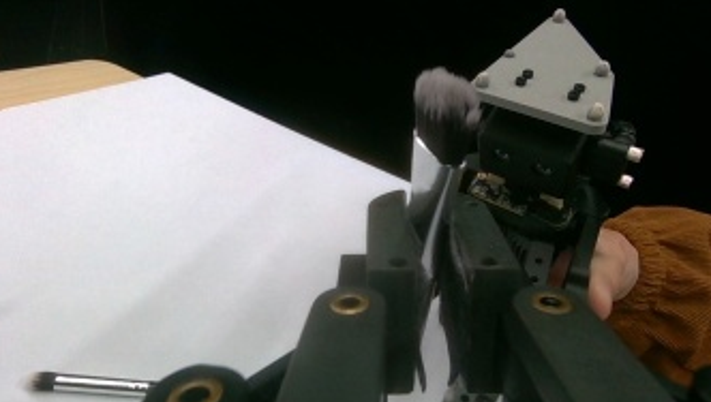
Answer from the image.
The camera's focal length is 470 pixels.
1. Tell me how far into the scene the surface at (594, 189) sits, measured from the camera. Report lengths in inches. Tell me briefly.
That's 8.3 inches.
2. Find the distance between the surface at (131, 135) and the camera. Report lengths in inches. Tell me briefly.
Approximately 17.1 inches.
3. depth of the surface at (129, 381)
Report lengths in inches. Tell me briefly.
That's 9.3 inches.
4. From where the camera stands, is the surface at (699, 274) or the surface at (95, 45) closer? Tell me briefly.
That would be the surface at (699, 274).
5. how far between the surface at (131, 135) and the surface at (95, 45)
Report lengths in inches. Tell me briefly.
It's about 44.9 inches.
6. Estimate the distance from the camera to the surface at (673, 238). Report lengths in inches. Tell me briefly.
Roughly 10.2 inches from the viewpoint.
